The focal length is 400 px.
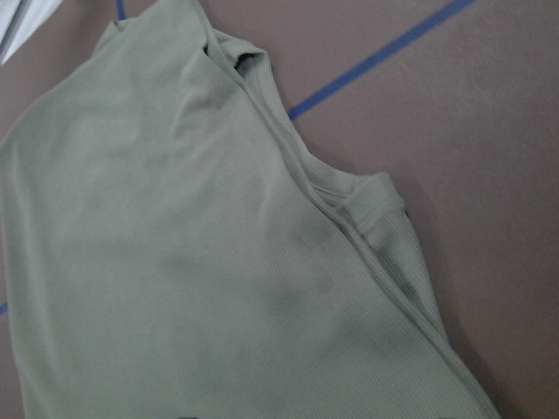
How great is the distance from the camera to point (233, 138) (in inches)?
12.34

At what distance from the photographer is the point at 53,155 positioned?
450mm

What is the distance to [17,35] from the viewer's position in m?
0.869

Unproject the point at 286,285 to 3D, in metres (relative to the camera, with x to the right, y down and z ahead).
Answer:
(0.004, 0.049, 0.255)

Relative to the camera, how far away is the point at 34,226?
1.387 feet

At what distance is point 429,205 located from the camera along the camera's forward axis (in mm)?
229

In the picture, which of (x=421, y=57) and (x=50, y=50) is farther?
(x=50, y=50)

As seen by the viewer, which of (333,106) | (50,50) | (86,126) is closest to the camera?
(333,106)

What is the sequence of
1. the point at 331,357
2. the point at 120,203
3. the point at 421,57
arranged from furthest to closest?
the point at 120,203
the point at 421,57
the point at 331,357

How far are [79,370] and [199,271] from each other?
14.3 cm

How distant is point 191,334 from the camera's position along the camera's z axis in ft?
0.925

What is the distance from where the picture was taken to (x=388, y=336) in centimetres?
21.7

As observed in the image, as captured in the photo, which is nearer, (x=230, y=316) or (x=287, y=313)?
(x=287, y=313)

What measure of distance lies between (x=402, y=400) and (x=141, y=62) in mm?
387

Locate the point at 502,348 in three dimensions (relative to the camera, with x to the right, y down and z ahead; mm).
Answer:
(106, 67, 192)

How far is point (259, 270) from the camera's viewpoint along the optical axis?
26.7cm

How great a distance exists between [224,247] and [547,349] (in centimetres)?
19.5

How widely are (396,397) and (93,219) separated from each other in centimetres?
30.1

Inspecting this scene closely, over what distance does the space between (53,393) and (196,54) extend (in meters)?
0.319

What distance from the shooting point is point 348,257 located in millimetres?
239

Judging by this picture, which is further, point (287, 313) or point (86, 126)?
point (86, 126)

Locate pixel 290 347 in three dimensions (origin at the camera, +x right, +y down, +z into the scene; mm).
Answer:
(6, 84, 243)

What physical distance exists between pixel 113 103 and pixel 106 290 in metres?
0.198
